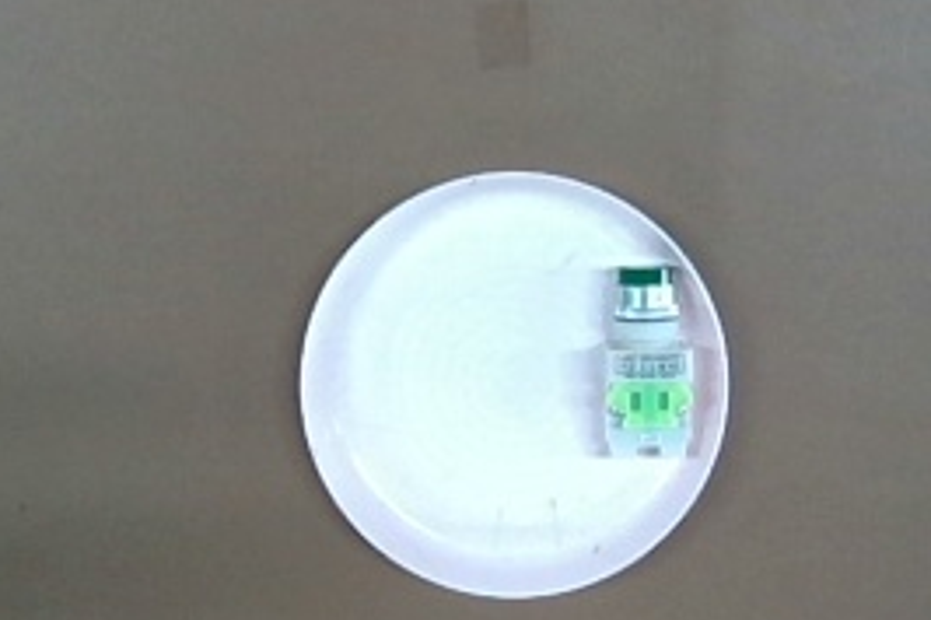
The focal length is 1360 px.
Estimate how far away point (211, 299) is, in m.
0.603
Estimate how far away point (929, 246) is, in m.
0.601
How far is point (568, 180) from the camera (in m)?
0.595
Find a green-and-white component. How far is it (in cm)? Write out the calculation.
Location: (645, 355)
Edge pixels: (651, 267), (651, 457)
Apparent size = 457 - 267 = 190 px
True size ≈ 8.1 cm
Distance = focal length · true size / apparent size = 1360 · 8.1 / 190 = 58.0 cm
